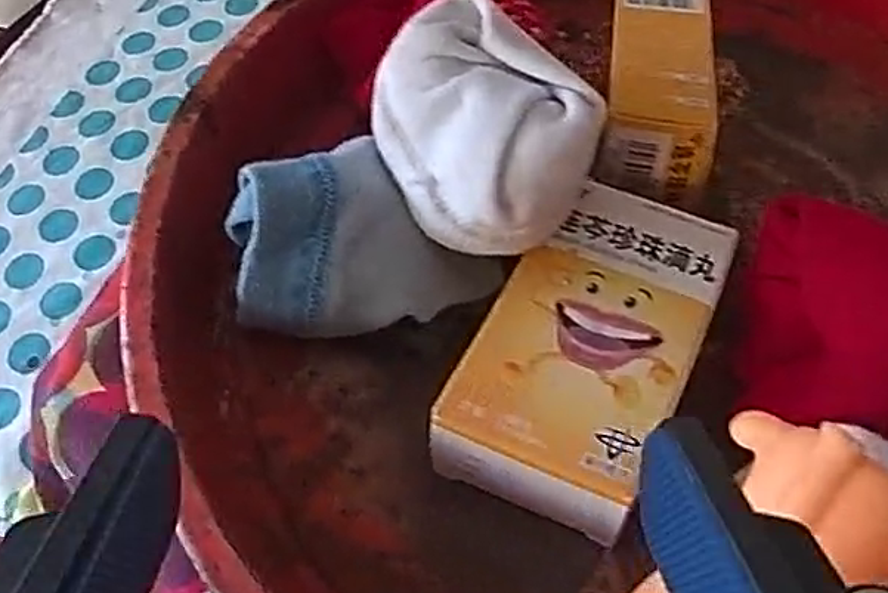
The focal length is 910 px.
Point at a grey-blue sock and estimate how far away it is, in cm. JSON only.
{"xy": [334, 255], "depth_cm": 23.3}
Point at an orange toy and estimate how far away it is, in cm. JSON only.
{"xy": [876, 528], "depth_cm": 14.6}
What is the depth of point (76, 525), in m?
0.085
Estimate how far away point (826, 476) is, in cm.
15.9
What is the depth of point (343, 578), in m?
0.212
